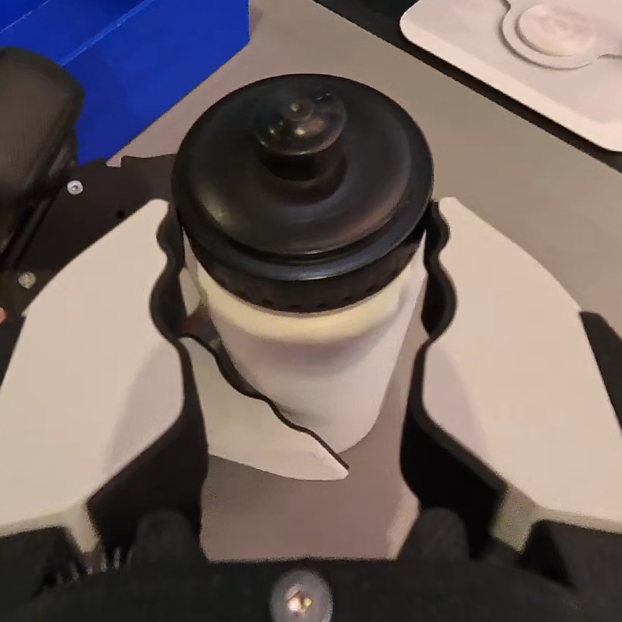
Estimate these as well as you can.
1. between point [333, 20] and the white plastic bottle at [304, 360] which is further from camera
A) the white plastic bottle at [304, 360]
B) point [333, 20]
B
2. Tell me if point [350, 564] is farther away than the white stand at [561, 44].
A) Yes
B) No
B
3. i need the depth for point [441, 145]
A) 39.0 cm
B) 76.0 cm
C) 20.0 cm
A
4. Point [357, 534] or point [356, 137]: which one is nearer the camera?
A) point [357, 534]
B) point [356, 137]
B
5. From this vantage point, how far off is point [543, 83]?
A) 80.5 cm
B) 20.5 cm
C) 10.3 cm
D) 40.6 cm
D
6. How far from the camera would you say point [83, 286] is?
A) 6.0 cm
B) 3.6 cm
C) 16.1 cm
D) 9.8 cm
D
